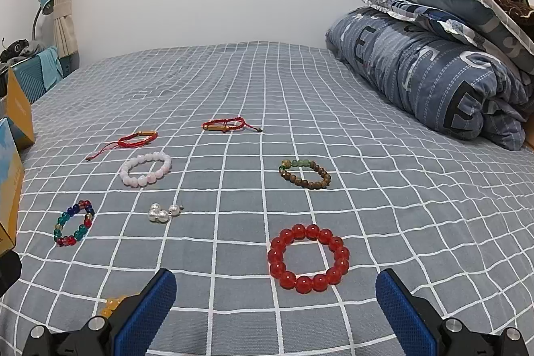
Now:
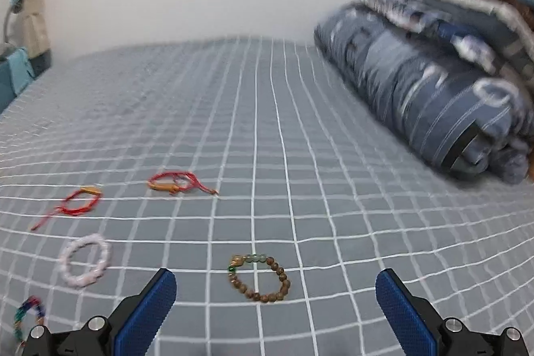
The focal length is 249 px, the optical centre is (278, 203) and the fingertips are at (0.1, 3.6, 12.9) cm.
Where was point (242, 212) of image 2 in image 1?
[285, 140]
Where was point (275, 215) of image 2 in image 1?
[312, 143]
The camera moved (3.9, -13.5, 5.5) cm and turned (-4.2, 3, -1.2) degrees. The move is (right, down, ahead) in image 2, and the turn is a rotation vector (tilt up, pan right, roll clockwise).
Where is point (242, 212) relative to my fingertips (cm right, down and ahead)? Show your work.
In image 1: (285, 140)
Lens distortion: small
Without the rotation = (285, 140) rotated by (4.2, -3, 1.2) degrees = (274, 120)
Shift in y = 120 - 212 = -92 px
Pixels from centre = 120 - 203 = -83 px
Depth = (focal length · move down - pixels from centre · move ahead) / shift = (249 · (-13.5) - (-83) · 5.5) / (-92) = (-3361.5 - (-456.5)) / (-92) = -2905 / (-92) = 31.6 cm
Right of the camera = (x - centre x) · depth / focal length = (242 - 278) · 31.6 / 249 = -4.6 cm
Down from the camera = (y - centre y) · depth / focal length = (212 - 203) · 31.6 / 249 = 1.1 cm
Offset = (right, down, depth) - fingertips = (-4.6, 1.1, 31.6) - (0.1, 3.6, 12.9) = (-4.7, -2.5, 18.7) cm
Is that point where the fingertips would close? no
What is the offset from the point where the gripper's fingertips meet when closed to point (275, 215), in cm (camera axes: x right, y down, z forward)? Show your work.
In image 1: (312, 143)
Lens distortion: small
Without the rotation = (312, 143) rotated by (4.2, -3, 1.2) degrees = (301, 124)
Shift in y = 124 - 215 = -91 px
Pixels from centre = 124 - 203 = -79 px
Depth = (focal length · move down - pixels from centre · move ahead) / shift = (249 · (-13.5) - (-79) · 5.5) / (-91) = (-3361.5 - (-434.5)) / (-91) = -2927 / (-91) = 32.2 cm
Right of the camera = (x - centre x) · depth / focal length = (275 - 278) · 32.2 / 249 = -0.4 cm
Down from the camera = (y - centre y) · depth / focal length = (215 - 203) · 32.2 / 249 = 1.6 cm
Offset = (right, down, depth) - fingertips = (-0.4, 1.6, 32.2) - (0.1, 3.6, 12.9) = (-0.5, -2.0, 19.3) cm
Is that point where the fingertips would close? no
